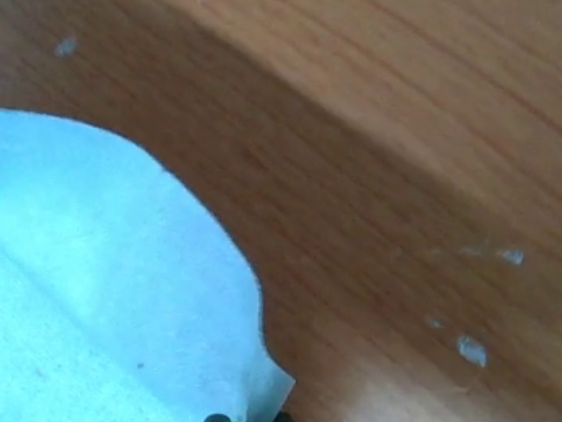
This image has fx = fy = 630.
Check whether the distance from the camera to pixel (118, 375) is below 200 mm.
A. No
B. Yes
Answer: B
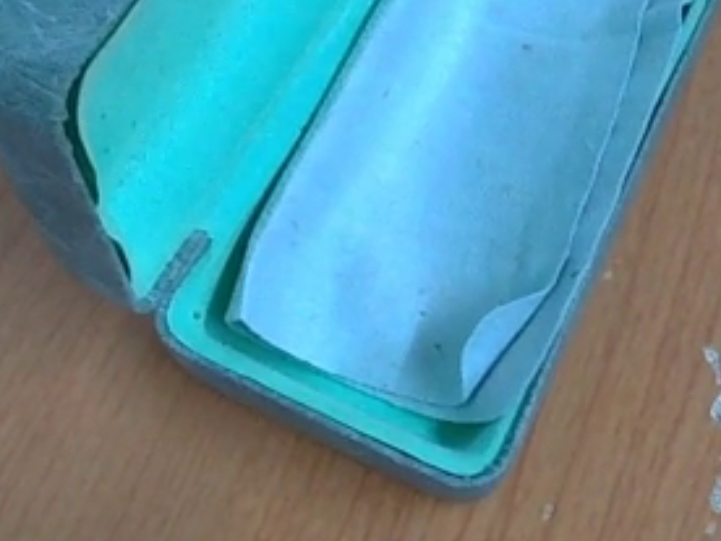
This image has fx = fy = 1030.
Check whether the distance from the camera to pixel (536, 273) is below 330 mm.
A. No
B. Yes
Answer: B
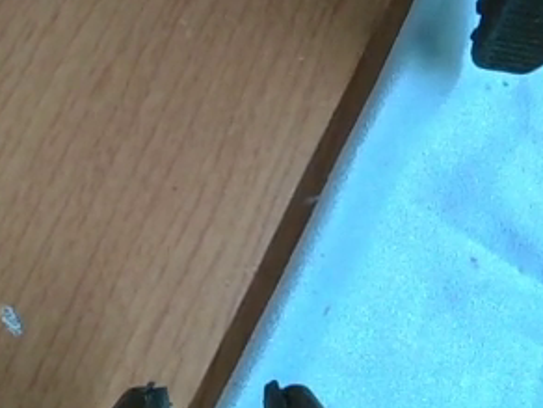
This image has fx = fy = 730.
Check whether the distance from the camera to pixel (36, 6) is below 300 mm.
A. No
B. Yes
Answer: B
